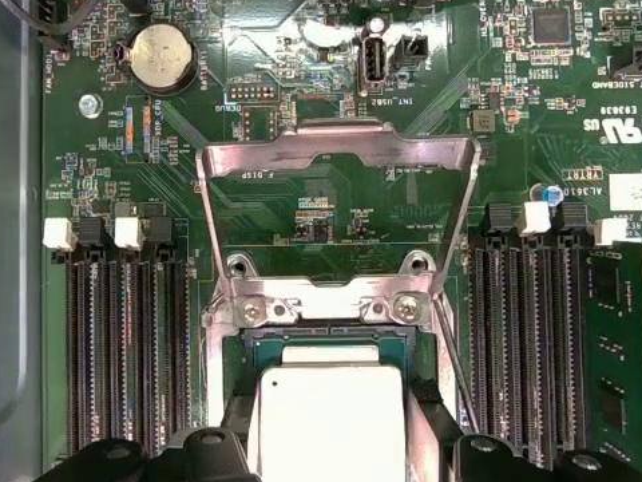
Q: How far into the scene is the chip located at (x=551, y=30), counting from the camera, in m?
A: 0.165
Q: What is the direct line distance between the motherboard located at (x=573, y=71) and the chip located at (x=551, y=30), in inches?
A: 0.6
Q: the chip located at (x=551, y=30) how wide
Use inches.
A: 0.4
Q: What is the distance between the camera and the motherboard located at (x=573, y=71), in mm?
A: 165
